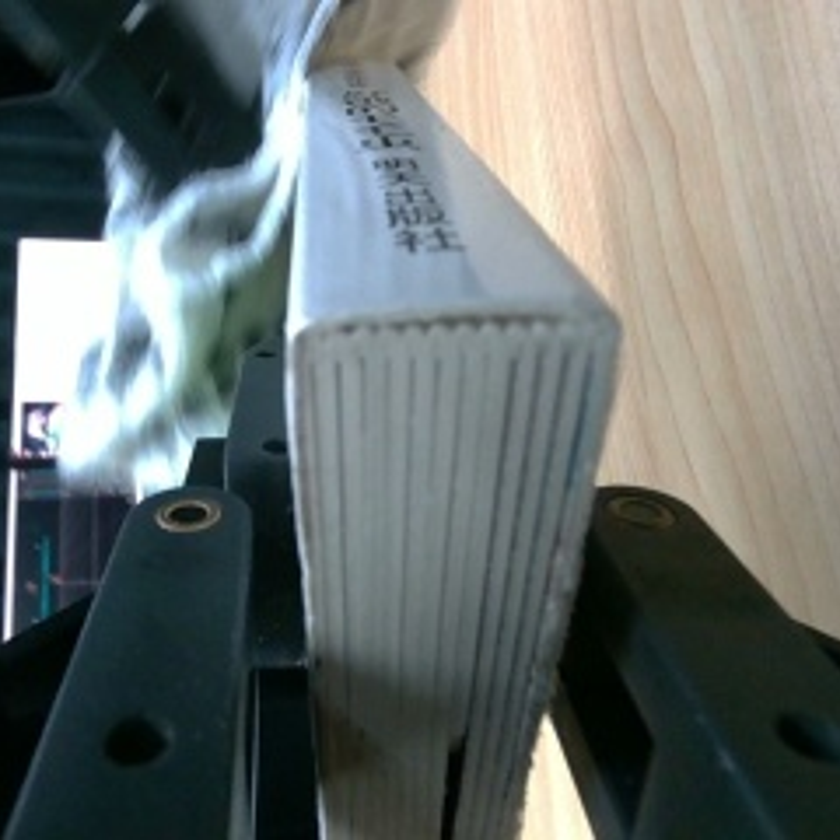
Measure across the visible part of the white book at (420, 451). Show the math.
Real size ≈ 2.3 cm
Endpoints: (295, 451), (596, 451)
Size in pixels = 596 − 295 = 301 px
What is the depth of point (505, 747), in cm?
7.3
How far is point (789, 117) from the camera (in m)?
0.192
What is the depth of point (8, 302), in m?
2.166
